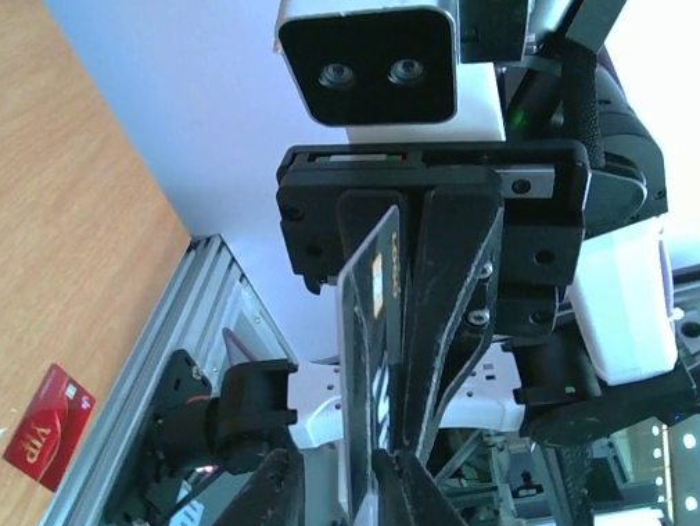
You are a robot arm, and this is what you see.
> Can you tell how far the spot at [92, 125] is from the camera? Report lengths in m.
0.555 m.
> Can you tell how far the spot at [3, 181] is from the camera? Report lengths in m.
0.426 m.
> Can you tell how far the spot at [24, 379] is from the camera? Report lengths in m.
0.394 m.
> Can you tell how far the spot at [67, 525] is from the camera? Report lengths in m.
0.394 m.
> Can you tell how far the spot at [50, 164] is from the camera? Report lengths in m.
0.483 m.
